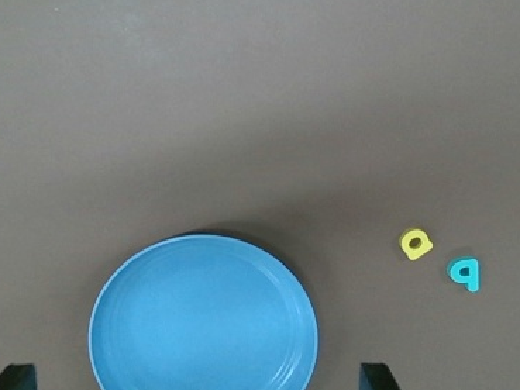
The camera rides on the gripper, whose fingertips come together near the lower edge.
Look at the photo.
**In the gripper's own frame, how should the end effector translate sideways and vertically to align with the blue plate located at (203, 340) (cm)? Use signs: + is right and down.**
(-1.8, 11.9)

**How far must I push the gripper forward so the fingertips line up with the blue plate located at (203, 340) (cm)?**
31.5

